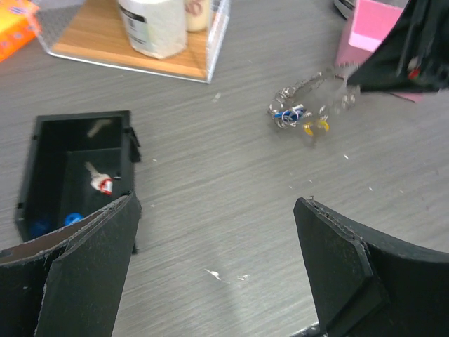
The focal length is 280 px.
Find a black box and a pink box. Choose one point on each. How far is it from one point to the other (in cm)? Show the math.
Black box: pixel (57, 191), depth ≈ 37.0 cm
Pink box: pixel (373, 20), depth ≈ 55.0 cm
Offset in the image plane ≈ 62.3 cm
Depth offset = 55.0 - 37.0 = 18.0 cm
Total distance = sqrt(offset in the image plane^2 + depth offset^2) = sqrt(62.3^2 + 18.0^2) = 64.8 cm
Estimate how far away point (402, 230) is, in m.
0.40
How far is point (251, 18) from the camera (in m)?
0.59
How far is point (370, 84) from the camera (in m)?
0.33
